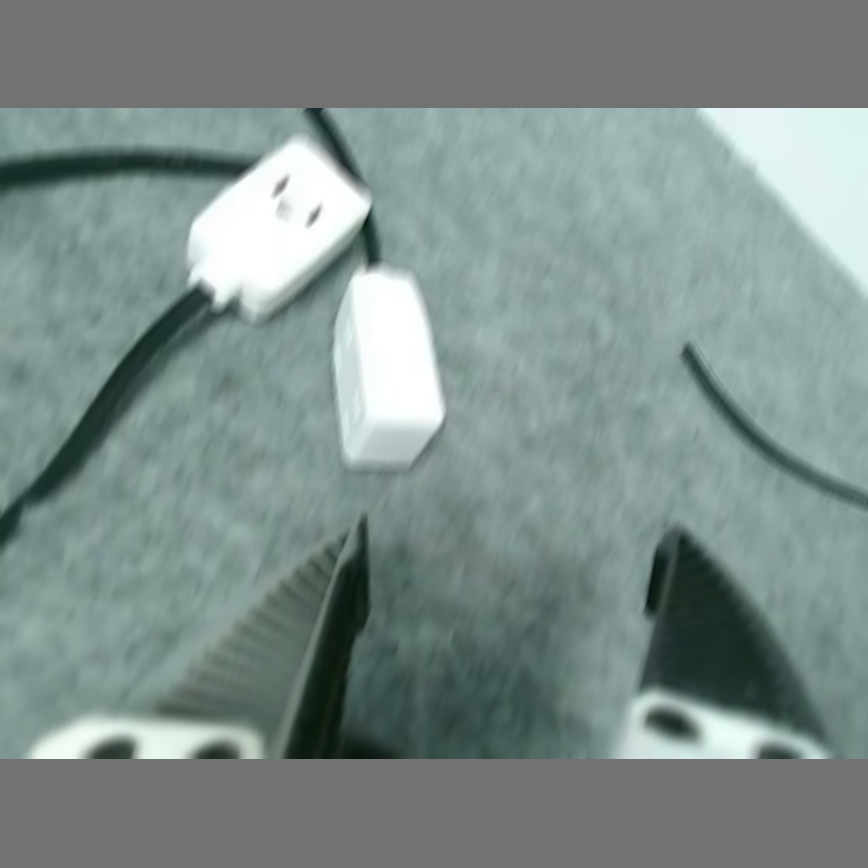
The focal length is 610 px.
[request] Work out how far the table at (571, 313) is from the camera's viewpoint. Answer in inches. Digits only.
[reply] 9.6
